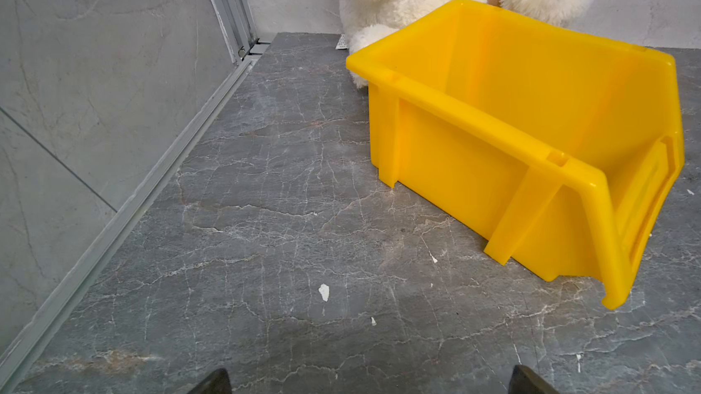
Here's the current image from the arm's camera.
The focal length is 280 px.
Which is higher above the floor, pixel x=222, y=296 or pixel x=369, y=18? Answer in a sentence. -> The one that's higher is pixel x=369, y=18.
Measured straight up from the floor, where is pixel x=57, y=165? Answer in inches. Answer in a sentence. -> Relative to the floor, the height of pixel x=57, y=165 is 1.0 inches.
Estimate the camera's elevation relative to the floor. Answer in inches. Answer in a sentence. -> The camera is 6.1 inches above the floor.
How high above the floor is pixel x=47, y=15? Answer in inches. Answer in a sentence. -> Measured up from the floor, pixel x=47, y=15 is at 3.6 inches.
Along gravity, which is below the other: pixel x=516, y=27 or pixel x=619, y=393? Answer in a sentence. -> Of pixel x=516, y=27 and pixel x=619, y=393, pixel x=619, y=393 is lower.
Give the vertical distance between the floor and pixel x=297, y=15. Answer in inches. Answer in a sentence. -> Relative to the floor, the height of pixel x=297, y=15 is 0.8 inches.
